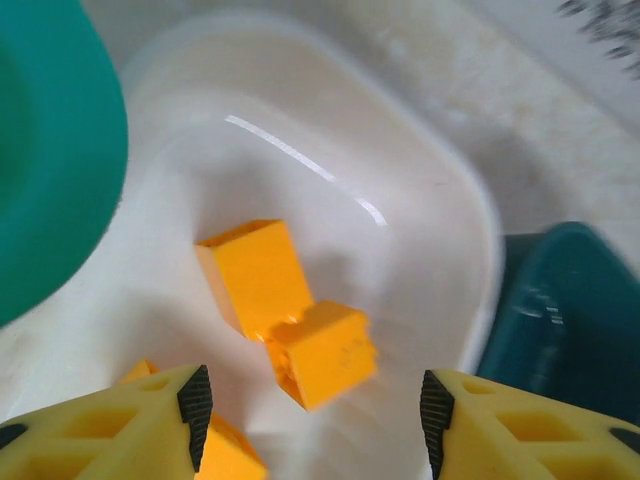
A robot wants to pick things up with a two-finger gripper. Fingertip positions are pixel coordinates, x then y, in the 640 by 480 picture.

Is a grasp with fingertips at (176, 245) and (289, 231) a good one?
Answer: Yes

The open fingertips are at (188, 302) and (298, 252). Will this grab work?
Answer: Yes

